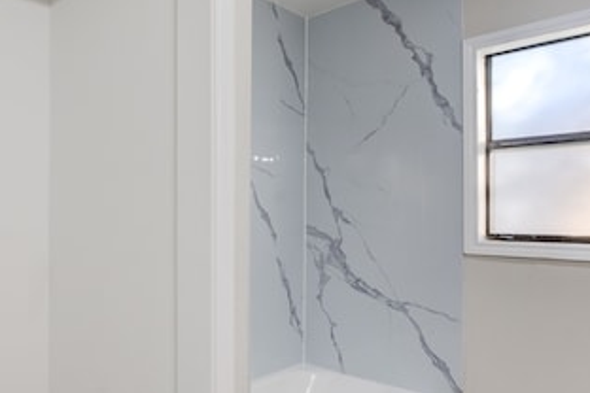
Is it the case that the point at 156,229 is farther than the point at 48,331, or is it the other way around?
the point at 48,331

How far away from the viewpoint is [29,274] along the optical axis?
1.66 m

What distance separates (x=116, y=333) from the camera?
148cm

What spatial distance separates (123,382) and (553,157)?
1991mm

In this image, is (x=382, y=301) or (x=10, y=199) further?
(x=382, y=301)

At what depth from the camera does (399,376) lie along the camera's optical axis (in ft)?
8.79

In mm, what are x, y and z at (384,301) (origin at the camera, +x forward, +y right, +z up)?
(2731, 421, -536)

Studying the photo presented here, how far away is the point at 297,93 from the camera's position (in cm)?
299

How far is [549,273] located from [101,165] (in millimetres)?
1872

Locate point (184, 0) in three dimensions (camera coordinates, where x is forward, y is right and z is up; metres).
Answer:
(1.31, -0.29, 0.51)

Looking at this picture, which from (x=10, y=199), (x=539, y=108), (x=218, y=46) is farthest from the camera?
(x=539, y=108)

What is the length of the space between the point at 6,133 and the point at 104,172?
0.43 m

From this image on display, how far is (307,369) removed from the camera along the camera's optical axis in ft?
9.51

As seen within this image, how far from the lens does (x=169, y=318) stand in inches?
53.1

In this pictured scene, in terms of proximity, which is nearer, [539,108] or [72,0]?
[72,0]

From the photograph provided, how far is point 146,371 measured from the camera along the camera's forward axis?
1396mm

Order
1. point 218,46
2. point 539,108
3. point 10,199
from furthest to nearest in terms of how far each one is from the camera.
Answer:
point 539,108 > point 10,199 > point 218,46

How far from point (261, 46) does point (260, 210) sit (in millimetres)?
867

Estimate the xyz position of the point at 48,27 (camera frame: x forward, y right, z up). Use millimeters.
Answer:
(1752, -911, 629)

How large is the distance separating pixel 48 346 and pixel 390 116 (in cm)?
195

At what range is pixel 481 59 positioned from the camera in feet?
8.44

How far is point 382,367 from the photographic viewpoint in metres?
2.73

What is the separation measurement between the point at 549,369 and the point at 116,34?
215 centimetres
